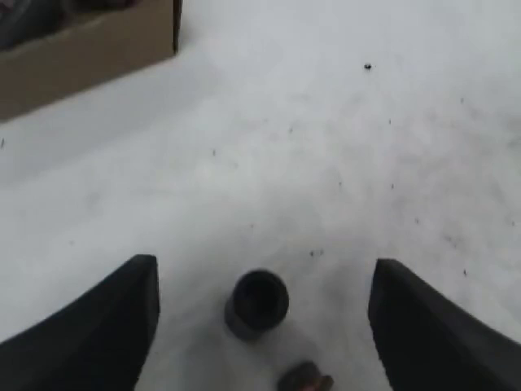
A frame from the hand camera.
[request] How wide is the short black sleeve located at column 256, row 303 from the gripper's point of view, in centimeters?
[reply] 1.7 cm
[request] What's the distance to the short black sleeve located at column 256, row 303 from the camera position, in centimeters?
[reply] 12.4 cm
